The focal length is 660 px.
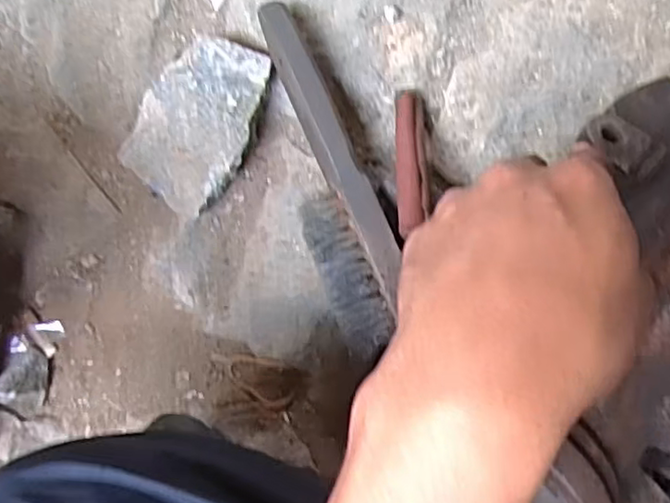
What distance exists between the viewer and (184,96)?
1.329ft

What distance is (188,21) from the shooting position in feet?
1.440

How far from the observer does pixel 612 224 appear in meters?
0.216

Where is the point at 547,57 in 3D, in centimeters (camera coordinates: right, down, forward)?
(13.4, -12.2, 41.9)

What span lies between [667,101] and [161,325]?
1.067 ft

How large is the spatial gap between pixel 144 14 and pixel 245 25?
0.071 metres

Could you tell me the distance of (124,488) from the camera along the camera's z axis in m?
0.234

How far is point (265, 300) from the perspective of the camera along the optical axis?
0.425 m

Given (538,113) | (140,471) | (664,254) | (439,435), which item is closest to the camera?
(439,435)

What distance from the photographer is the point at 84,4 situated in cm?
44.0

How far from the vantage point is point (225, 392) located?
428 millimetres

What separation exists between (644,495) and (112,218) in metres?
0.341

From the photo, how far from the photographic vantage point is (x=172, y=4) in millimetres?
439

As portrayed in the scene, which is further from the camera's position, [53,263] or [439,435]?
[53,263]

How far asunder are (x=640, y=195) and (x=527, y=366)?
6.33 inches

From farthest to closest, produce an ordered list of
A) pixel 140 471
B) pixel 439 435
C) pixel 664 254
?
pixel 664 254, pixel 140 471, pixel 439 435

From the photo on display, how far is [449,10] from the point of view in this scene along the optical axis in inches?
16.72

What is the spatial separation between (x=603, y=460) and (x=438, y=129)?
0.785 feet

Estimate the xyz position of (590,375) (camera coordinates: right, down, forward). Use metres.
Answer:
(0.072, 0.035, 0.191)

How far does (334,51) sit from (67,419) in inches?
11.65

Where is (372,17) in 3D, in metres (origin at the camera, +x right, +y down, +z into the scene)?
(0.024, -0.148, 0.416)

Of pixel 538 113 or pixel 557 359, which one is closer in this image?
pixel 557 359

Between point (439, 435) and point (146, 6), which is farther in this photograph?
point (146, 6)
